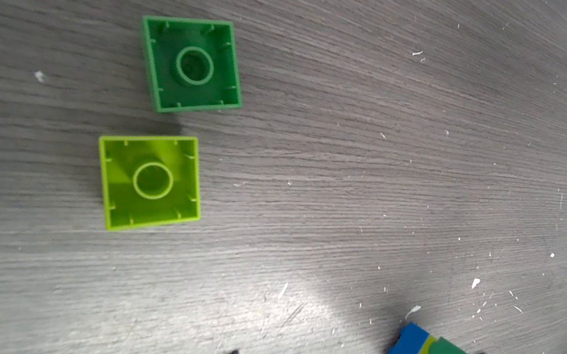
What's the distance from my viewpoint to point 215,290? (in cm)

About 18.0 centimeters.

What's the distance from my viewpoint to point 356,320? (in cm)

About 22.1 centimeters.

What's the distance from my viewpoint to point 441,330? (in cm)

About 26.0 centimeters.

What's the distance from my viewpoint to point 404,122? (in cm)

About 21.8 centimeters.

